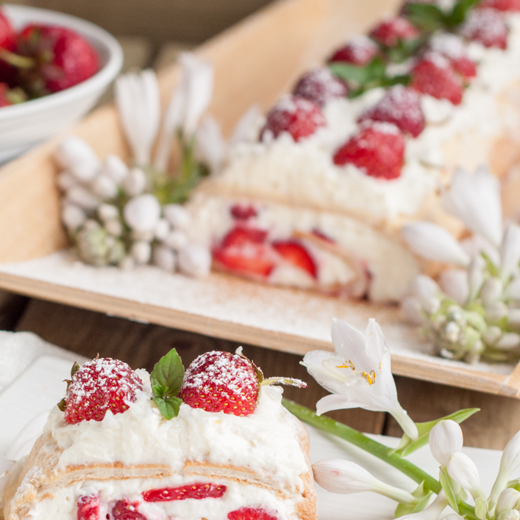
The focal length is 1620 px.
Q: Figure out whether the point at (82, 342) or the strawberry meringue roulade slice at (164, 481) is nearer the camera.
A: I'd say the strawberry meringue roulade slice at (164, 481).
Q: Of the point at (147, 258) and the whole strawberry with stem at (225, 382), is the latter farther from the camera? (Y/N)
A: N
Q: The mint leaf garnish at (167, 383) — depth? I need it in inches.
A: Depth: 20.0 inches.
